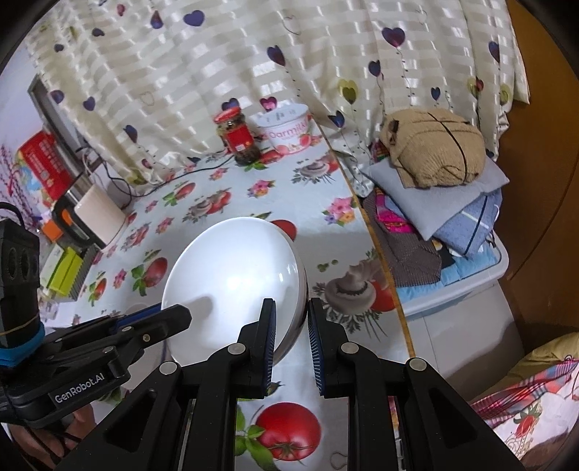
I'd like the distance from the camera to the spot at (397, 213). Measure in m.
Looks like 0.540 metres.
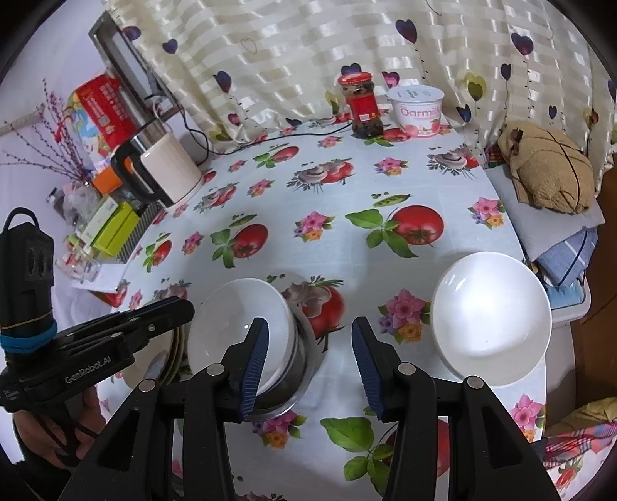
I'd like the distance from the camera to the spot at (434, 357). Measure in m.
Looks like 0.183 metres.
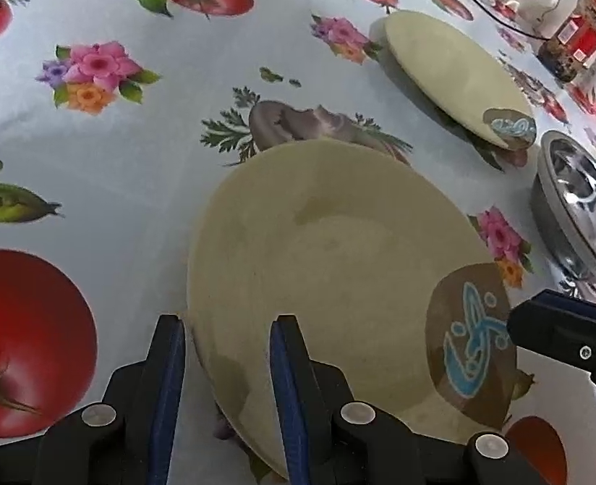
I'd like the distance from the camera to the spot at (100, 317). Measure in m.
Looks like 0.139 metres.
